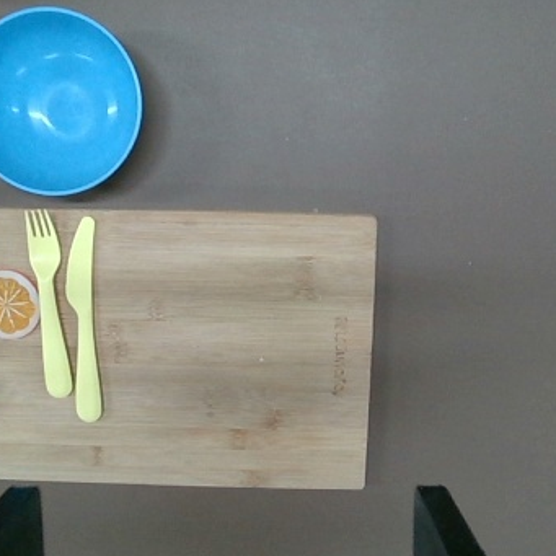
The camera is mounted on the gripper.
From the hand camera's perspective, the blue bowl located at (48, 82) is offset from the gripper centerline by 17cm up.
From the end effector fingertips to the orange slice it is 41cm.
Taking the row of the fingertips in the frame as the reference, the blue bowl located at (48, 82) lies above it.
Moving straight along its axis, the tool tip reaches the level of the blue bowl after 35cm.
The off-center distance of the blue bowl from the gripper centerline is 16cm to the left.
